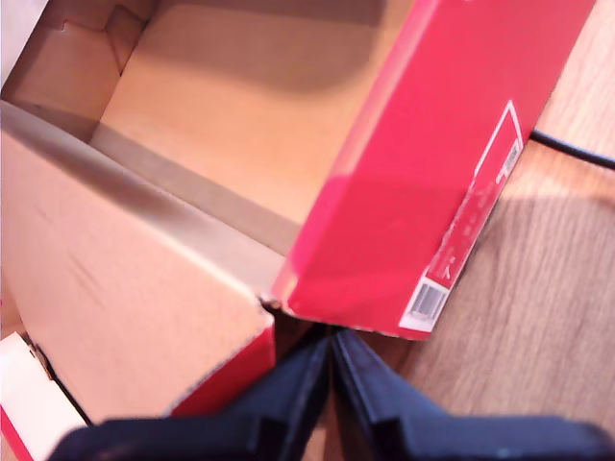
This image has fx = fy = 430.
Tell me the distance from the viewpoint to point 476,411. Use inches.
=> About 7.0 in
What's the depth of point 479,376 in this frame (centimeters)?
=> About 18.0 cm
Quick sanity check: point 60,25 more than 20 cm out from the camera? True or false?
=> True
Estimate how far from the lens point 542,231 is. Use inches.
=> About 7.0 in
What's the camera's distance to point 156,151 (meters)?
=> About 0.328 m
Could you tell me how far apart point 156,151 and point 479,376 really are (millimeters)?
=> About 270 mm
